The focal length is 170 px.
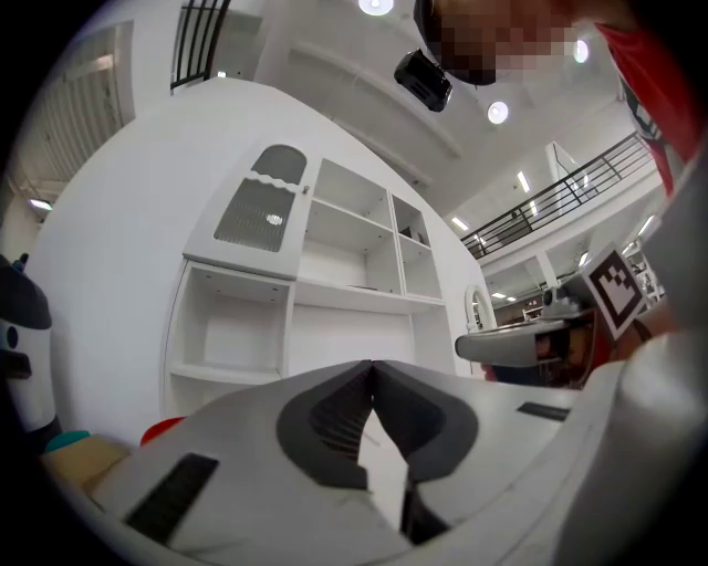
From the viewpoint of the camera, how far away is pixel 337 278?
0.743 metres

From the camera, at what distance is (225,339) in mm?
444

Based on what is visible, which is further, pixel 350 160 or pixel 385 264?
pixel 350 160

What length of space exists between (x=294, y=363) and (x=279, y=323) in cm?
16.1

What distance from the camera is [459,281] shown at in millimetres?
1374

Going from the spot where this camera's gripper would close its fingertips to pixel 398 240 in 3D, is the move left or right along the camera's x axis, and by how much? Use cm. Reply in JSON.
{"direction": "right", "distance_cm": 15.2}

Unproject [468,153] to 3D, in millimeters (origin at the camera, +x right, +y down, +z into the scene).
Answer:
(1837, -2237, 2164)

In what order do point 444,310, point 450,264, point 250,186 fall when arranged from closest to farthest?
point 250,186
point 444,310
point 450,264

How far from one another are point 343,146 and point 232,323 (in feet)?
4.476

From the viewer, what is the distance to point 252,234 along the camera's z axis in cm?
38.0

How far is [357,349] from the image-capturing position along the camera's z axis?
69.1cm

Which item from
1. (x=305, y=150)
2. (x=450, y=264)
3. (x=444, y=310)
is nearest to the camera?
(x=305, y=150)

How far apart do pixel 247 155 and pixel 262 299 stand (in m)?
0.504

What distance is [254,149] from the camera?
0.446 metres

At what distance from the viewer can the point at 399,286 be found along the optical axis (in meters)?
0.621

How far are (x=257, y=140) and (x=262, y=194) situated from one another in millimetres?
292

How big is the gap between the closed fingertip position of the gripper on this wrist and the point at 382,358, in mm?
699

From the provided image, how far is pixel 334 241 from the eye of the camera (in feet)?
2.449

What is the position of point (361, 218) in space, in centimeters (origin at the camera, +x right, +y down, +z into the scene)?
(-0.2, -25.4, 63.5)

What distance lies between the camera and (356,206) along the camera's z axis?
939 mm

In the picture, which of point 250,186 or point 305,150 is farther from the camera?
point 305,150

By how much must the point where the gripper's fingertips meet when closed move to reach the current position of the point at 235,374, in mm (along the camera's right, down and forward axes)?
(-288, 150, 181)

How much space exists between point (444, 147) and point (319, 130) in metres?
2.357

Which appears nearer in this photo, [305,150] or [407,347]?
[305,150]

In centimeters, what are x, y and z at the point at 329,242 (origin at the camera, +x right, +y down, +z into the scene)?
(-15.1, -18.5, 75.3)

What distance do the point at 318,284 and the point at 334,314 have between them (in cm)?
25.5

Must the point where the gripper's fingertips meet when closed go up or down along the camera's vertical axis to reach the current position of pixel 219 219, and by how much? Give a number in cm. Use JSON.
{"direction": "up", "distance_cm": 21.6}
